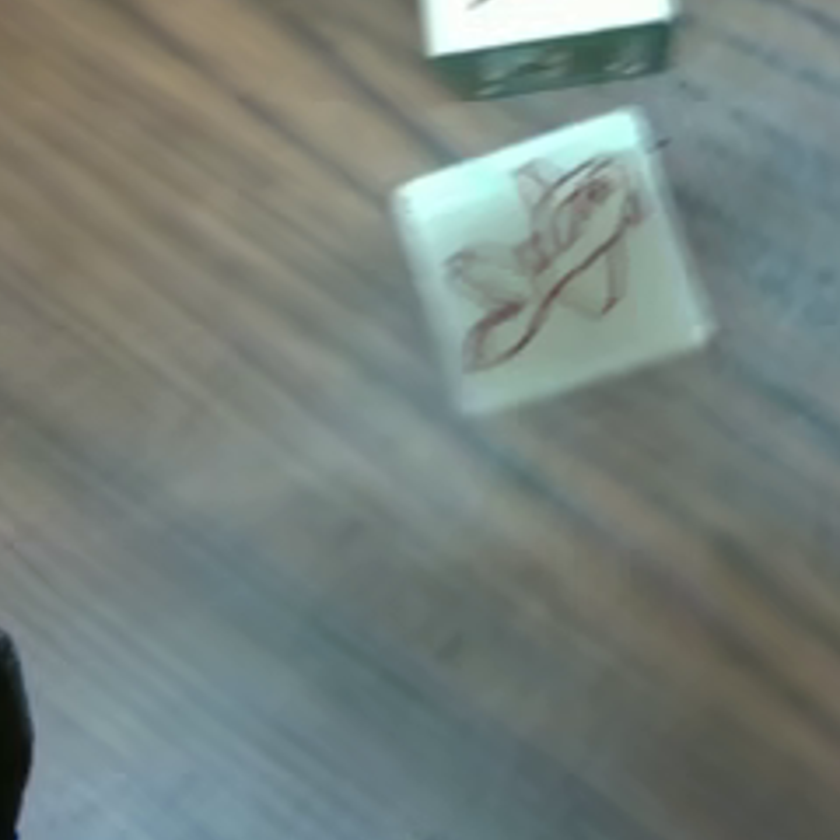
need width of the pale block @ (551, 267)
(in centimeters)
3.0 cm
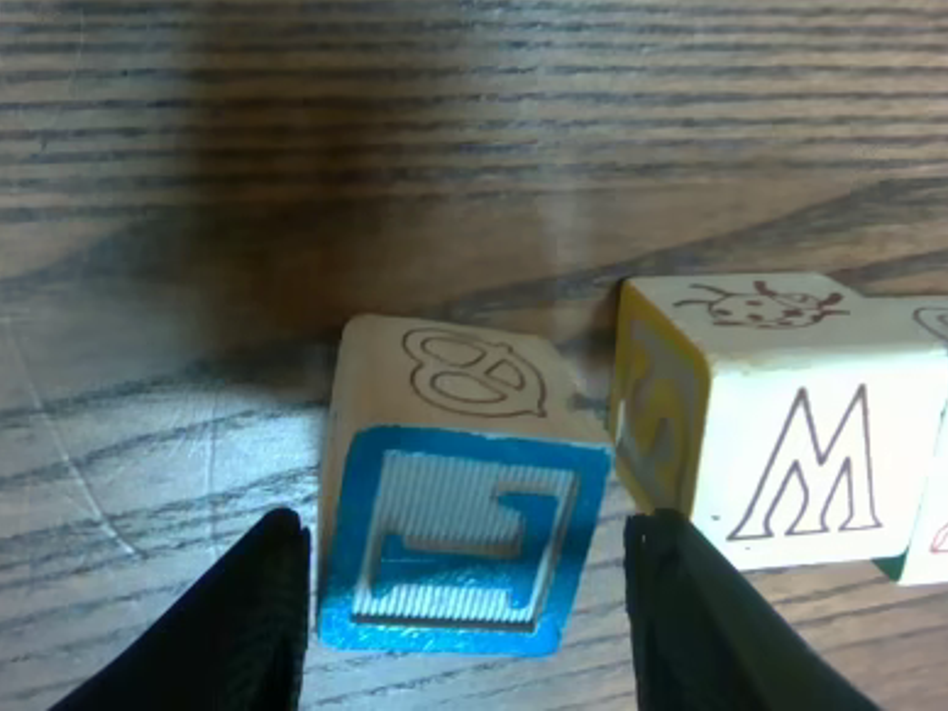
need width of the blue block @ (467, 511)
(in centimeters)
2.8 cm
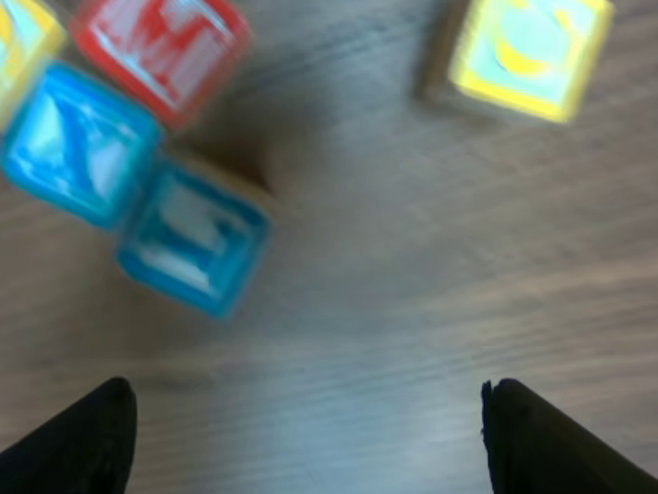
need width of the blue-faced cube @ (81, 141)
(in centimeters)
3.2 cm
